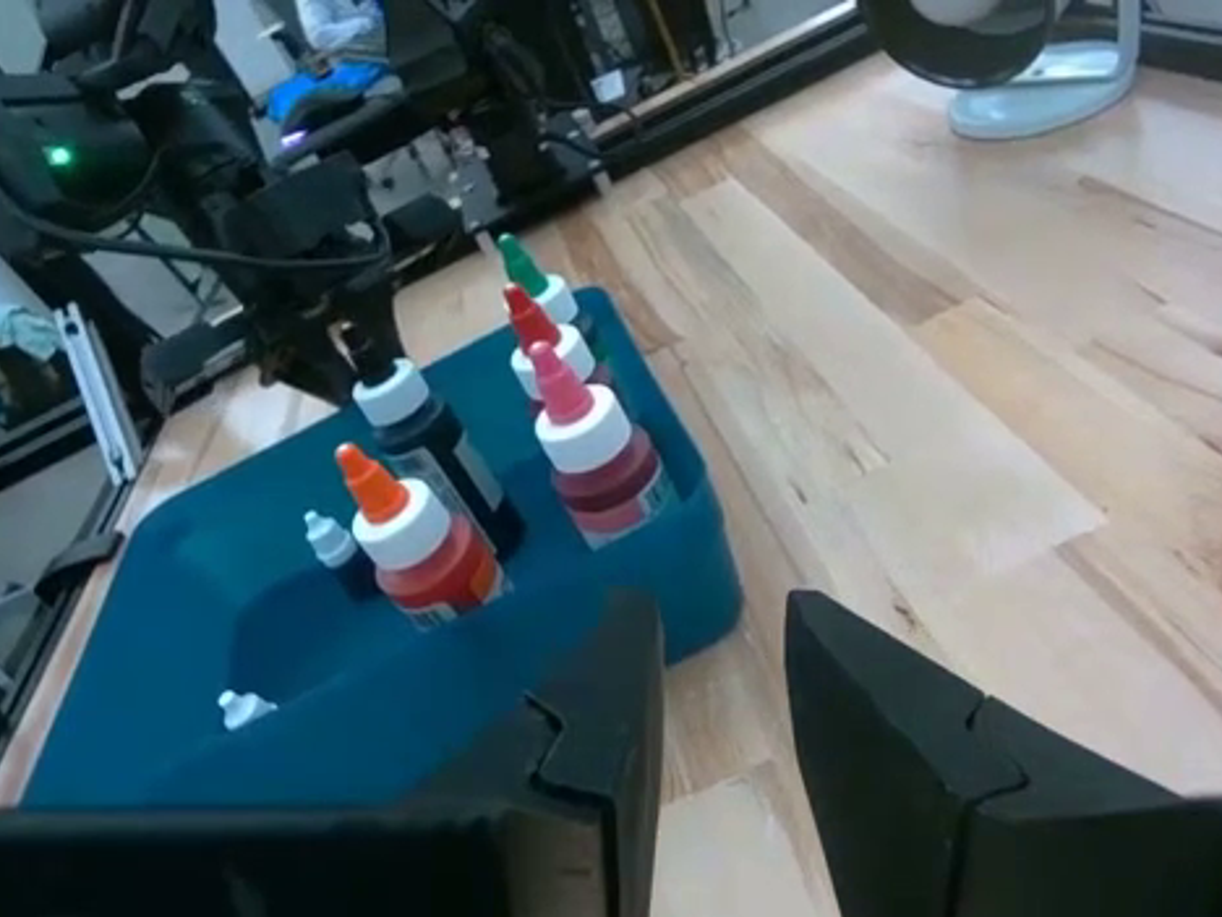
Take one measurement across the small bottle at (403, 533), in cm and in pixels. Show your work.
Physical size ≈ 2.7 cm
Edges: (371, 557), (442, 505)
Apparent size = √((442 - 371)² + (557 - 505)²) = 88 px
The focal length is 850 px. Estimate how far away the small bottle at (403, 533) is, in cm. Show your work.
Distance from the camera = focal length × physical size / apparent size = 850 × 2.7 / 88 = 26.1 cm
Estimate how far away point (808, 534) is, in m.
0.32
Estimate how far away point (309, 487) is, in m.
0.42
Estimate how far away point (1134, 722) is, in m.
0.23
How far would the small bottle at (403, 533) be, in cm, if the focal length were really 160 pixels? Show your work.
Distance from the camera = focal length × physical size / apparent size = 160 × 2.7 / 88 = 4.9 cm
